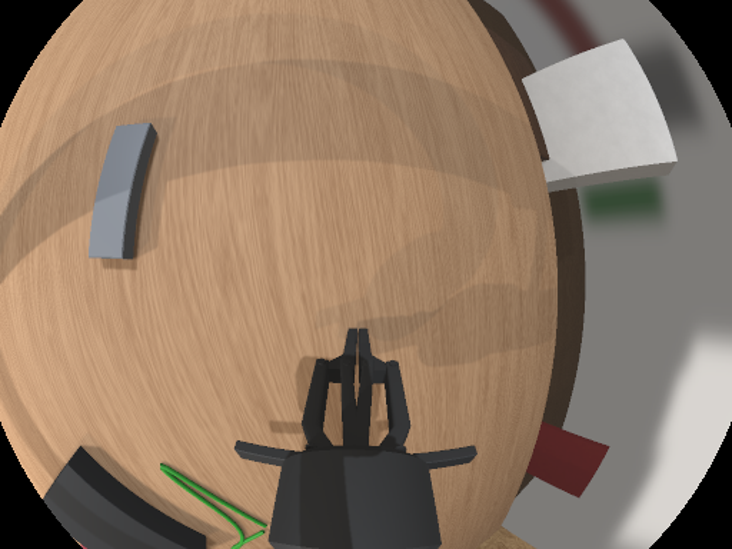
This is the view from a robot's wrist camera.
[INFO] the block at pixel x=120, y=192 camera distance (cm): 9.3
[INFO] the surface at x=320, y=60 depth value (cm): 16.3
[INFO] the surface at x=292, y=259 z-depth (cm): 16.4
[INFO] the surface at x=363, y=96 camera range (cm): 18.3
